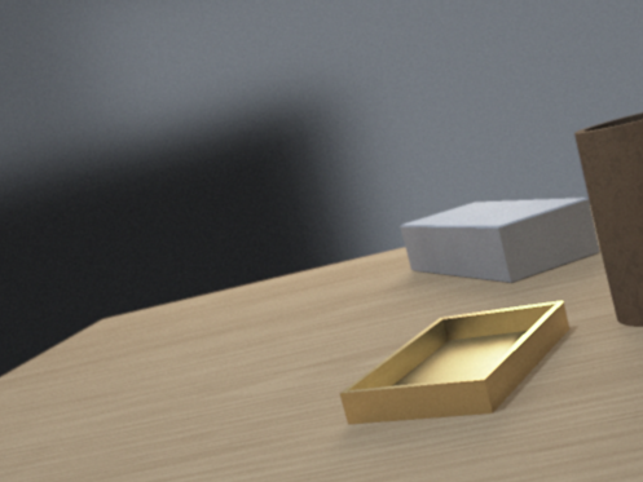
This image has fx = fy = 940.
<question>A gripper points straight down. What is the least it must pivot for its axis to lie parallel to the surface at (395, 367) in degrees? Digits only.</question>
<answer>0</answer>
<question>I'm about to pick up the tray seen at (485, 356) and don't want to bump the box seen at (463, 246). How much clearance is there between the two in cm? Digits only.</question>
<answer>8.3</answer>
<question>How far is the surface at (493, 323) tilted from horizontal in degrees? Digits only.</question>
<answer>90</answer>
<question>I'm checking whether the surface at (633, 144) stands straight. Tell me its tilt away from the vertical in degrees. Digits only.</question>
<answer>0</answer>
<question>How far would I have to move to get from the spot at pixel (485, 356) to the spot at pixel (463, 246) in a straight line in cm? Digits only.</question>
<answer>14.6</answer>
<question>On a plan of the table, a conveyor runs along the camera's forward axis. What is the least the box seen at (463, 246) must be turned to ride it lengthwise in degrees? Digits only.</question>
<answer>17</answer>
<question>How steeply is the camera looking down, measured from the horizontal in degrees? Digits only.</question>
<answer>6</answer>
